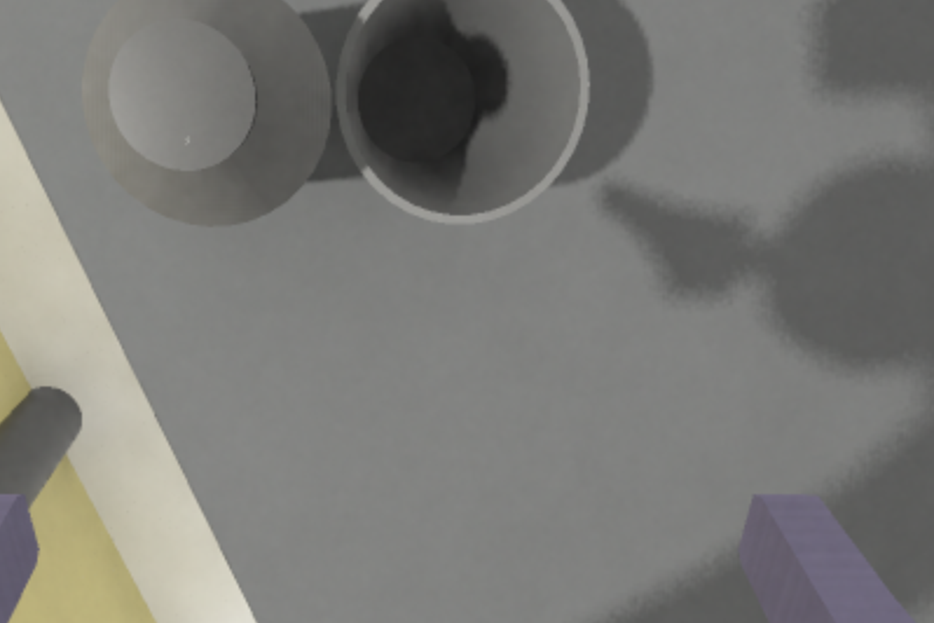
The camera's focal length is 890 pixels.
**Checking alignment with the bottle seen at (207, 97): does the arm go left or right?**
left

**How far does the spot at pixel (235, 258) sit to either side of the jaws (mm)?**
70mm left

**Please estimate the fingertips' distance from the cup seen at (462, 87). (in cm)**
32.9cm

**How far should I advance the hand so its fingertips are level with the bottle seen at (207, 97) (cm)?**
10.9cm

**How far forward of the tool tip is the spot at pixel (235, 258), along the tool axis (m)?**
0.301m

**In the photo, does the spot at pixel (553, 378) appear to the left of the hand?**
no

